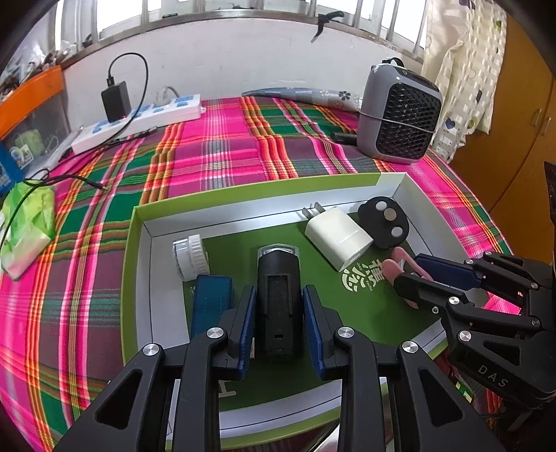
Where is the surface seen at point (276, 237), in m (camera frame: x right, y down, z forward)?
(-0.001, 0.001, 0.159)

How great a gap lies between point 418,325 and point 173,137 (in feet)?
1.124

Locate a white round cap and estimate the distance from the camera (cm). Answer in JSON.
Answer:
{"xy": [190, 256], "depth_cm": 11.5}

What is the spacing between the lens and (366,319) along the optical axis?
126 millimetres

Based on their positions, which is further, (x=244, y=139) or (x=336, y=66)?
(x=336, y=66)

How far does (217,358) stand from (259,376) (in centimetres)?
4.8

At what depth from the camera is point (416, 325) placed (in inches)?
4.83

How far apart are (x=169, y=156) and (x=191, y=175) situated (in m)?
0.051

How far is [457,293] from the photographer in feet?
0.293

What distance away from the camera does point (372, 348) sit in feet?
0.215

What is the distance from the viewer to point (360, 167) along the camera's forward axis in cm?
23.5

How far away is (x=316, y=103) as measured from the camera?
1.163ft

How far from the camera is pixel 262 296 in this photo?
4.35 inches

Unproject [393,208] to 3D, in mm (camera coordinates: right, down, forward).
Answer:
(96, -24, 158)

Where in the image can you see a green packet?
(25, 225)

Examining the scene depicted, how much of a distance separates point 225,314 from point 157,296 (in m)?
0.063

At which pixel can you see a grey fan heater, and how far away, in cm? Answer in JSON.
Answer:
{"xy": [400, 114], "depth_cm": 19.1}

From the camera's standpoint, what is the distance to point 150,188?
0.182 meters

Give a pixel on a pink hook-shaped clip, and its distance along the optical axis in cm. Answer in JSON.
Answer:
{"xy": [393, 268], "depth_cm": 13.6}

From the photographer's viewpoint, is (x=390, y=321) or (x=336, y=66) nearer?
(x=390, y=321)

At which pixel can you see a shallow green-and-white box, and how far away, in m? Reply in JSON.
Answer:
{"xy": [244, 191], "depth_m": 0.144}

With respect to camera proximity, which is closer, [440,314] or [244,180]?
[440,314]

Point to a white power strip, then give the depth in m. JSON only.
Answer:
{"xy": [139, 120], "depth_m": 0.249}
